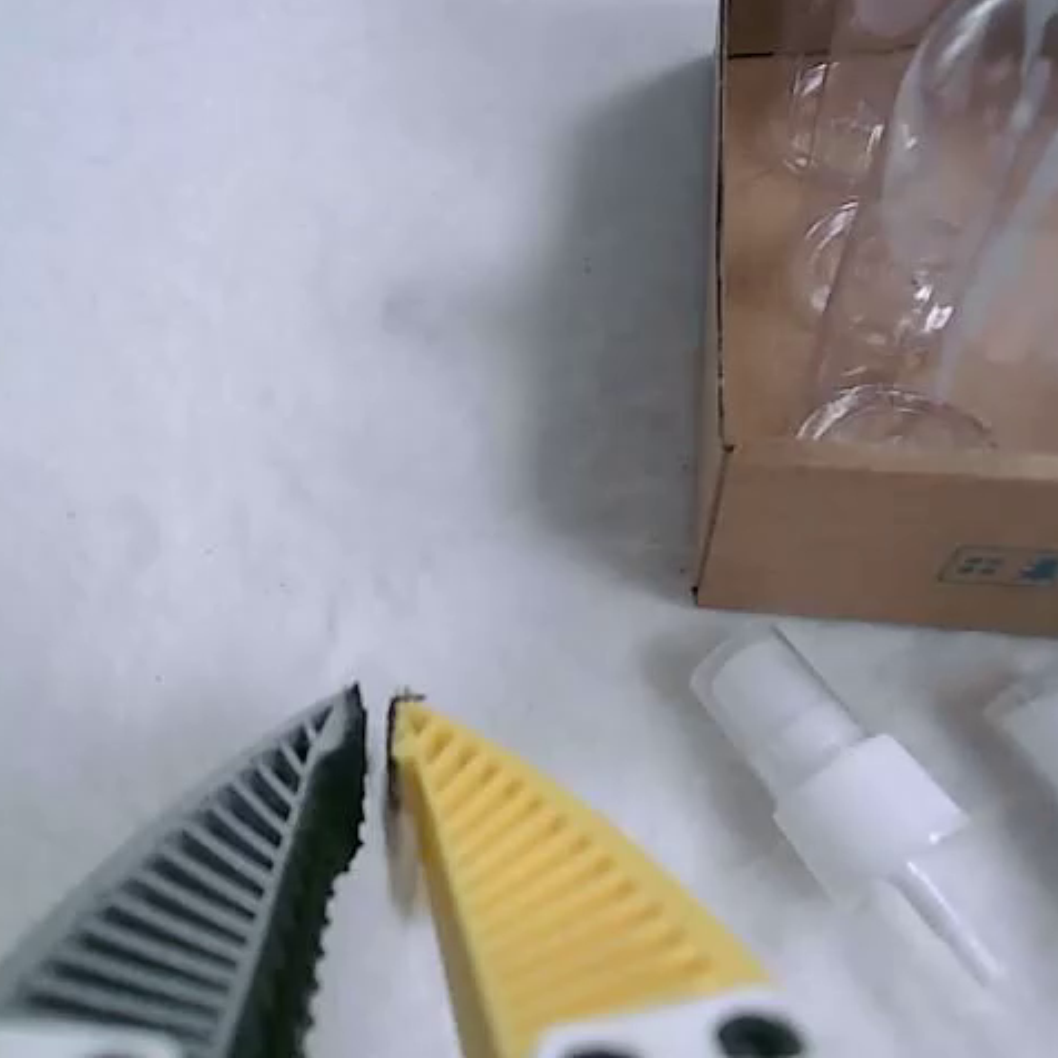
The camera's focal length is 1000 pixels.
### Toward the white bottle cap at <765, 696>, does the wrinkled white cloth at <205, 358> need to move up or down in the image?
down

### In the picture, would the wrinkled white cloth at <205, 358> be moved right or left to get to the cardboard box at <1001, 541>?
right

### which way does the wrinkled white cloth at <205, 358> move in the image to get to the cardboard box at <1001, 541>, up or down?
down

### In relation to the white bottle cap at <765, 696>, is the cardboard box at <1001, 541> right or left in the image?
right

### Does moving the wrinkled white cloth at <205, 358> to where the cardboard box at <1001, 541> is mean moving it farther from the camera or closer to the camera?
closer

